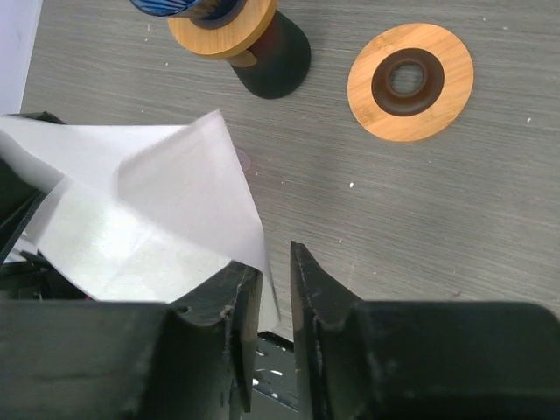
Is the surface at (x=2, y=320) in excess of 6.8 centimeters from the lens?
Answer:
nope
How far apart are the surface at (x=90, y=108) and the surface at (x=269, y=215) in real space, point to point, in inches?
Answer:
13.5 inches
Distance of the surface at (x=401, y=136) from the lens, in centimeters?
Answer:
34.2 centimeters
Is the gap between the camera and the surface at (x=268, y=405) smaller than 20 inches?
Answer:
yep
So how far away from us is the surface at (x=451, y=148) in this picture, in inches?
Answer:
13.2 inches
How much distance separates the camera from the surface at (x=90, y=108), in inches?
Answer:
20.5 inches
